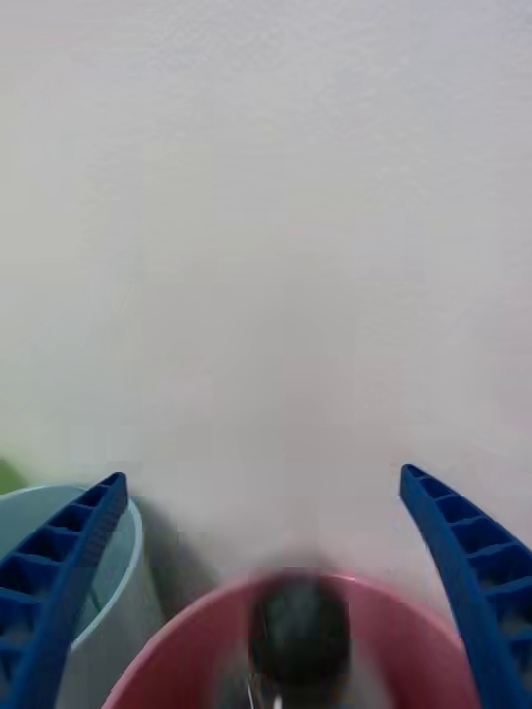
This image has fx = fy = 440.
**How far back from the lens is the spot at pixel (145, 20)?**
17.3 cm

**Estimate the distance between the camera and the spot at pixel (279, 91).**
16.0 cm

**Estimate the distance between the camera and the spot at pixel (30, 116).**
22.0 cm

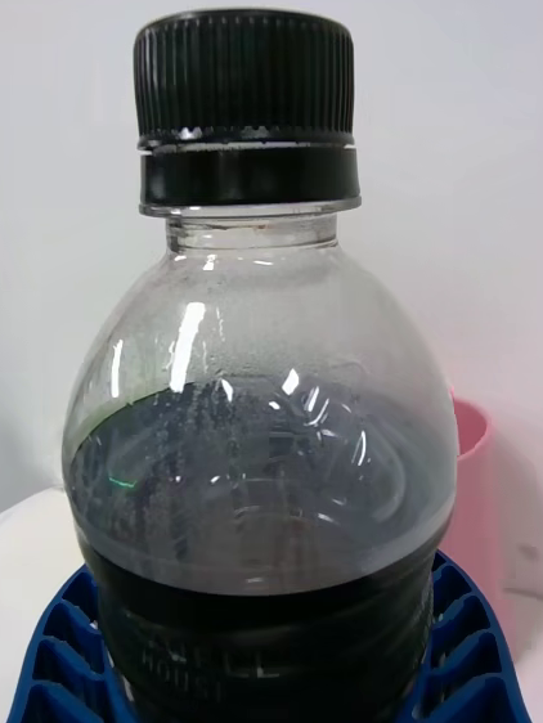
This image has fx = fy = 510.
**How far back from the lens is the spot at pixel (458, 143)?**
41.0 cm

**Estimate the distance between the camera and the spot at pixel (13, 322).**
92.2 cm

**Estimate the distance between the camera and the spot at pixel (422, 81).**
41.0 cm

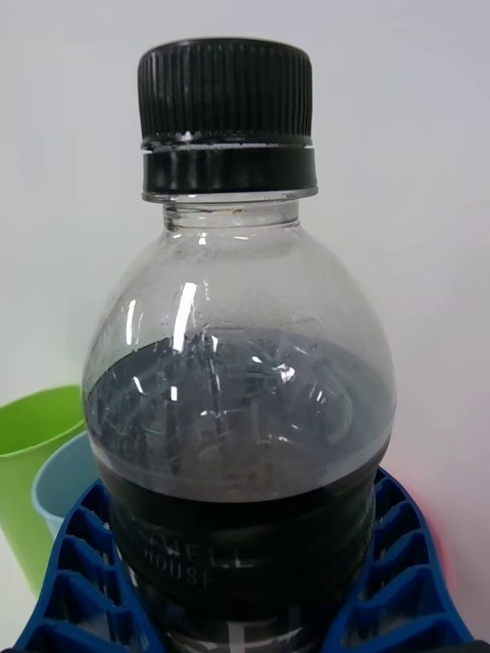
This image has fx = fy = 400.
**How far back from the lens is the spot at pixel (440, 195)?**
22.8 cm

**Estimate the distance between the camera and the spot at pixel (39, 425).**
56.5 cm

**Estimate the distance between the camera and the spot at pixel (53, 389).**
57.2 cm

